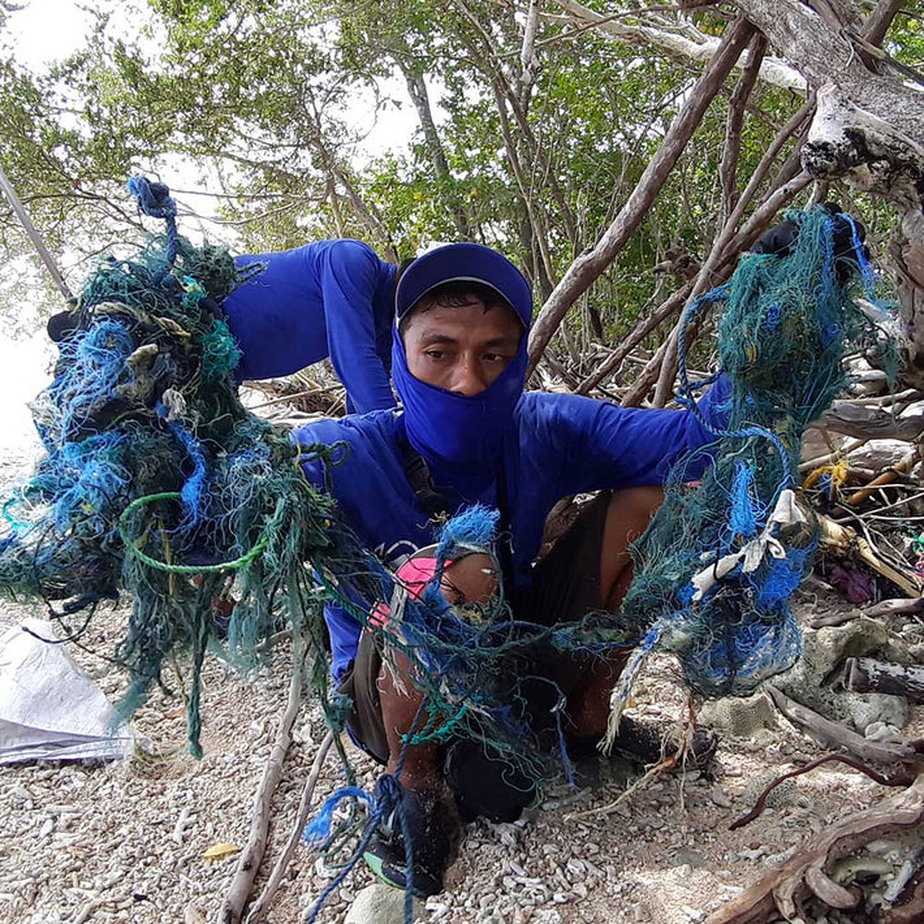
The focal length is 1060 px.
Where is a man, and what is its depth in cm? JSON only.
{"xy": [504, 473], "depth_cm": 164.6}
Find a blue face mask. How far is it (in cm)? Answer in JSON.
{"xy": [458, 414], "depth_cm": 154.0}
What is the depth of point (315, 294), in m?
2.05
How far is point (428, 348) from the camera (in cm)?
155.7
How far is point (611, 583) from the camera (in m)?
1.64
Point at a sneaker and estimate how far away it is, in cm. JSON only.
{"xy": [424, 842], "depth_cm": 156.7}
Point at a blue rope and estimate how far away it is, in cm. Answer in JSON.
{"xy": [690, 389], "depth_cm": 151.7}
